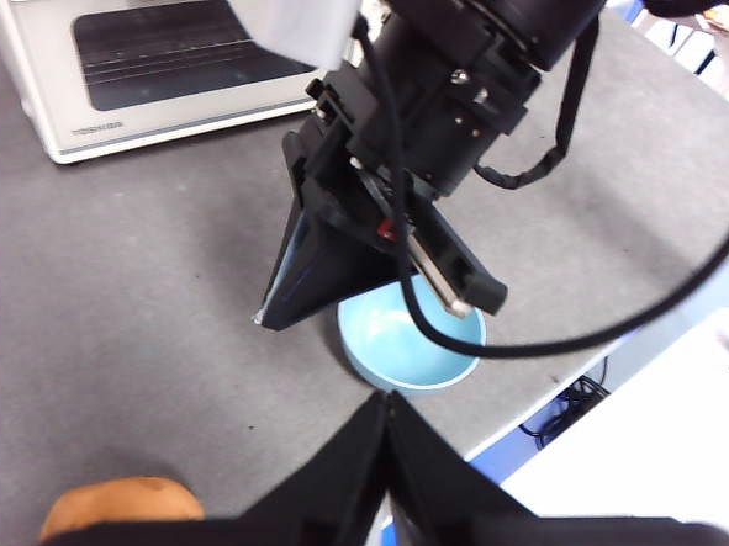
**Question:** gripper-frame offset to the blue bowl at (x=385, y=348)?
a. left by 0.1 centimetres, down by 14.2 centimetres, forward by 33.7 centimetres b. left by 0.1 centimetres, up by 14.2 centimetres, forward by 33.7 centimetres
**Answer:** a

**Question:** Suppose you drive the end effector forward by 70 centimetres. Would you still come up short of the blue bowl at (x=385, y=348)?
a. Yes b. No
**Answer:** b

